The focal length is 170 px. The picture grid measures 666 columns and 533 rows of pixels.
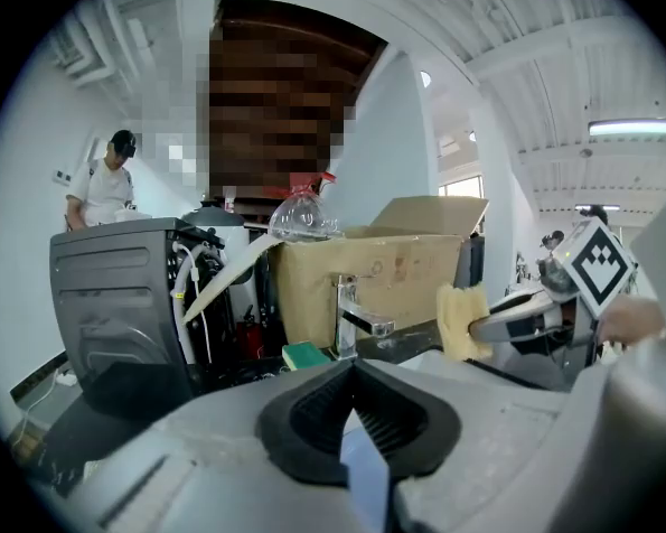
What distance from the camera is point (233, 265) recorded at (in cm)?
35.1

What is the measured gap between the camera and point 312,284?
0.33m

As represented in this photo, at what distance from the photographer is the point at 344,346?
0.986ft

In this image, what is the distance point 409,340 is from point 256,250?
0.41 meters

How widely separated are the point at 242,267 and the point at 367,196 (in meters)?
1.17

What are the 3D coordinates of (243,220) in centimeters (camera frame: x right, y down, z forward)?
(-63.6, -33.1, 111.6)

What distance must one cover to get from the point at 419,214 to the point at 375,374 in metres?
0.79

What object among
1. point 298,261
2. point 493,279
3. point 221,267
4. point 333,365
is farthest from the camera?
point 493,279

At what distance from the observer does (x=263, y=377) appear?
0.788 ft

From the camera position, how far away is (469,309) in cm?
16.3

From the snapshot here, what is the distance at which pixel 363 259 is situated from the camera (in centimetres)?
34.7

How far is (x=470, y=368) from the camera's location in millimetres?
240

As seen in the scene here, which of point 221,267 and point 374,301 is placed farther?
point 221,267

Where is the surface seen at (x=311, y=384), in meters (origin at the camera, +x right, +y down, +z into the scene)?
(-0.011, 0.056, 0.070)

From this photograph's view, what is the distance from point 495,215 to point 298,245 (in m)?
1.55

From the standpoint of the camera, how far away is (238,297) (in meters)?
1.06

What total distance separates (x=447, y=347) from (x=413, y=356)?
0.17 metres

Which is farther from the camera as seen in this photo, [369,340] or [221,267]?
[221,267]

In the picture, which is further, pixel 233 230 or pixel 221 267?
pixel 233 230

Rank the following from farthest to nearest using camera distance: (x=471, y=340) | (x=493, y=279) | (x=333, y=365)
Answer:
(x=493, y=279) > (x=471, y=340) > (x=333, y=365)

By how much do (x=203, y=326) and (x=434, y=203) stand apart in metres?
1.00

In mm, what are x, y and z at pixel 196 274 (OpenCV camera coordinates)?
(-366, 19, 390)

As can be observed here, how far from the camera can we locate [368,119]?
116.3cm
